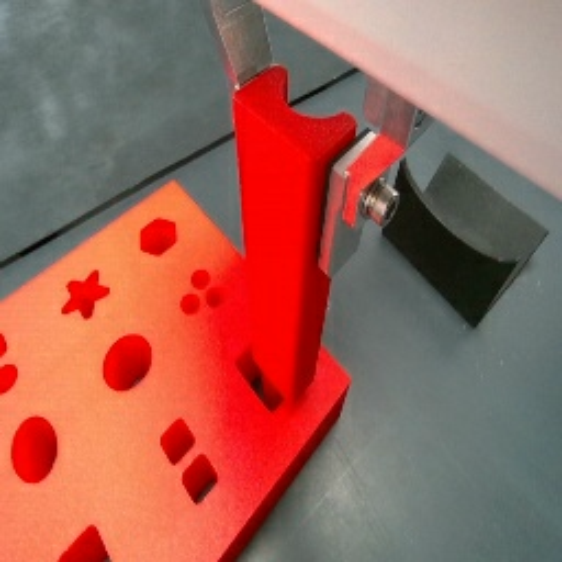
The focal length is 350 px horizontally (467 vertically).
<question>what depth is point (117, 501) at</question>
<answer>21.1 centimetres</answer>
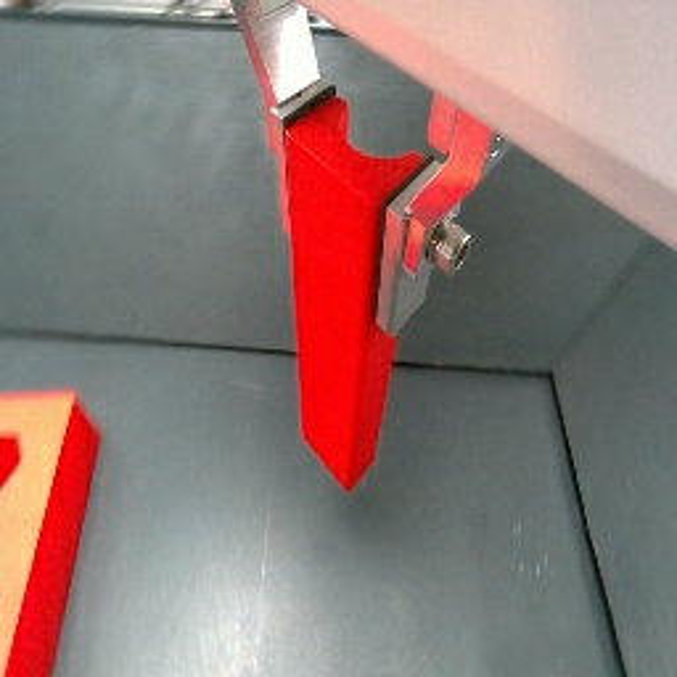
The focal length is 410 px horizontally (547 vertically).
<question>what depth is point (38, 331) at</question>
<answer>39.3 centimetres</answer>
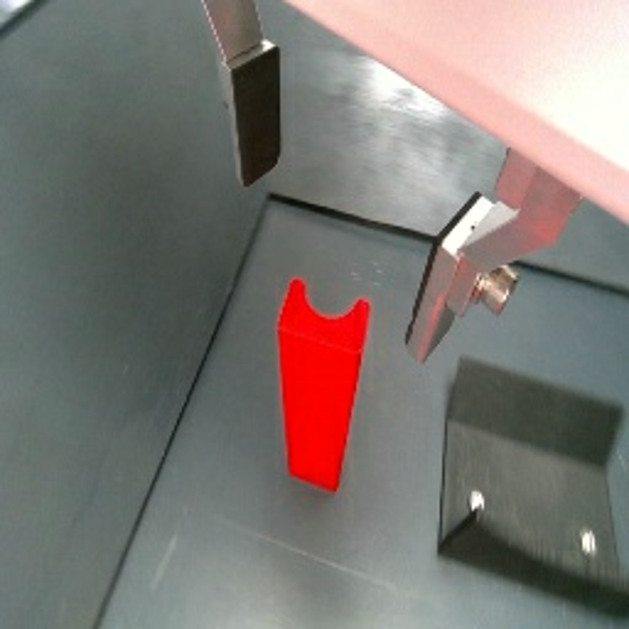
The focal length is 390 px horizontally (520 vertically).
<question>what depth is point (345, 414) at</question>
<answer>20.3 centimetres</answer>
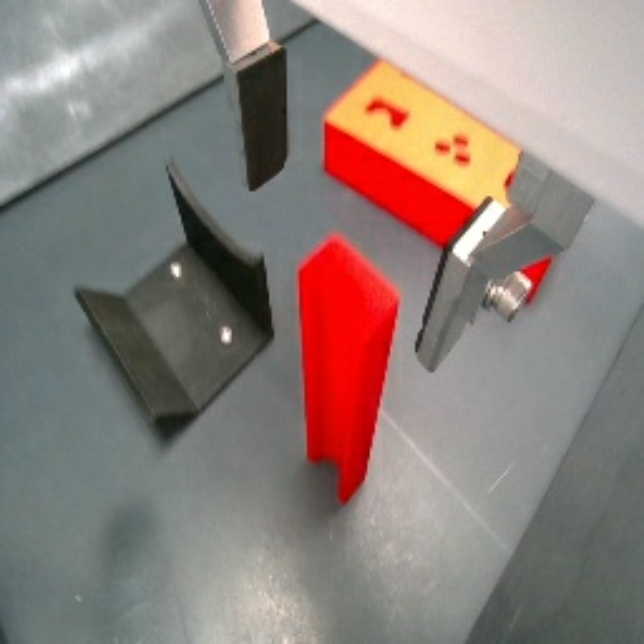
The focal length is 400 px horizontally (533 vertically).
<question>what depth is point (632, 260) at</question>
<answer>36.9 centimetres</answer>
